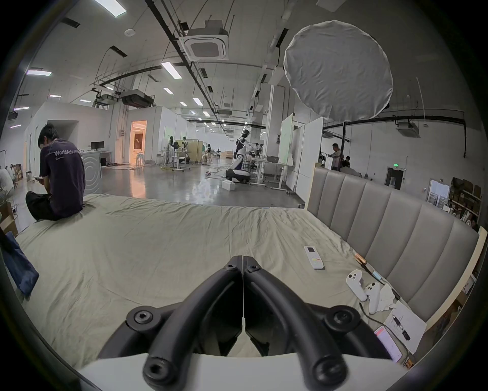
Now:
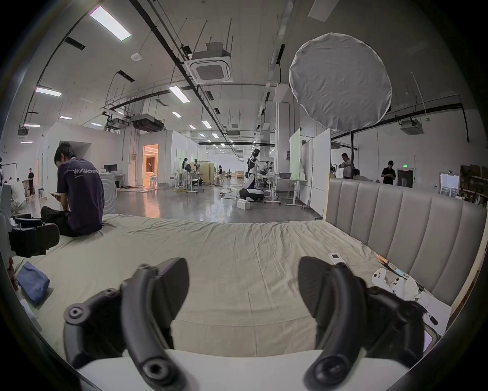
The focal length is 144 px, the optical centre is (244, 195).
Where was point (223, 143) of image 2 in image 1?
[213, 122]
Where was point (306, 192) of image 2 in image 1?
[293, 178]
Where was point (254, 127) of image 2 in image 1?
[247, 107]
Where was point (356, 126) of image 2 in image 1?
[349, 118]
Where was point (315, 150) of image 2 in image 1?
[306, 137]
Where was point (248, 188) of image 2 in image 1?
[234, 169]
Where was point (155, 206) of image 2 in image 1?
[141, 184]
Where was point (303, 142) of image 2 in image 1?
[295, 127]
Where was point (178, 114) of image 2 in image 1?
[169, 90]
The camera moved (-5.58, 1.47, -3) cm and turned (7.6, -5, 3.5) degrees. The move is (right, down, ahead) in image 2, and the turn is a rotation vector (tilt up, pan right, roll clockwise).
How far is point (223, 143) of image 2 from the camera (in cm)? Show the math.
Same point in image 1: (213, 122)
Lens distortion: too large to triangulate
Depth by eye ~ 708.4 cm
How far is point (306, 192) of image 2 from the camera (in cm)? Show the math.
Same point in image 1: (293, 178)
Lens distortion: small
Without the rotation = (293, 178) rotated by (-7.6, 5, -3.5) degrees = (306, 194)
Shift in y = 194 - 192 = 2 px, too small to triangulate
Depth by eye ~ 372.1 cm
